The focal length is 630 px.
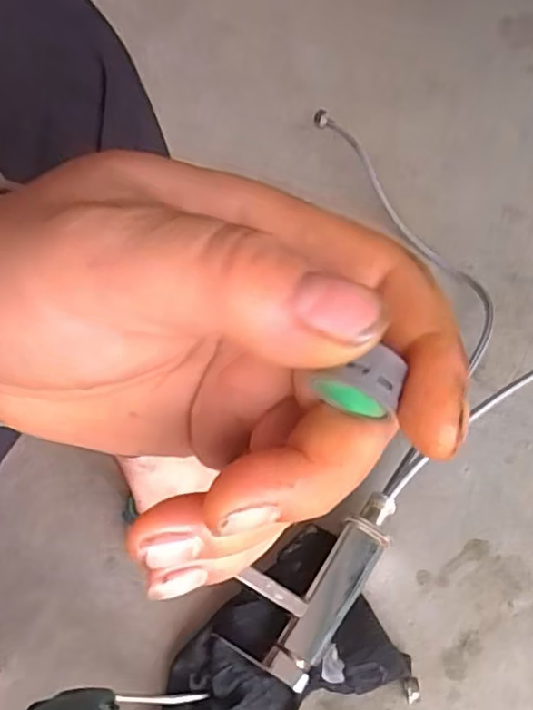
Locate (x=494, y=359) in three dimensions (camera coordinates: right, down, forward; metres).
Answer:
(0.299, 0.009, 0.785)

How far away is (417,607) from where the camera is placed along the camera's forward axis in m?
0.613

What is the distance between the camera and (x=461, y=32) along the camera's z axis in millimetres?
1215

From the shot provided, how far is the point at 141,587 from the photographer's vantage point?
67.0 cm

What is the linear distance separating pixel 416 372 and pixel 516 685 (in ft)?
1.897

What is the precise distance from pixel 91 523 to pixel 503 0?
3.834 ft

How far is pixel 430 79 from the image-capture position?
1.191 meters

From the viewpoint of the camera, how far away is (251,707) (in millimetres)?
551

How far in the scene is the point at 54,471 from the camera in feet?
2.470

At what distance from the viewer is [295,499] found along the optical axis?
0.136 m

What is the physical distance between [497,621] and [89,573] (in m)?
0.441

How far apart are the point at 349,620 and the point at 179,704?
0.589 ft

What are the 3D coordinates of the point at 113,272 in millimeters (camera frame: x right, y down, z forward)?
(-29, -15, 135)

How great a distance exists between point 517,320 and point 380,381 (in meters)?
0.763

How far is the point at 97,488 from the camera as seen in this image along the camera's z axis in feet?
2.425

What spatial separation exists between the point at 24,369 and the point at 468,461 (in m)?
0.633

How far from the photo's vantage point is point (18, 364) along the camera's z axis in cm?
15.2

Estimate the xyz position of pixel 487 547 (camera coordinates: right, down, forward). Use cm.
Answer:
(24.6, 21.4, 64.2)
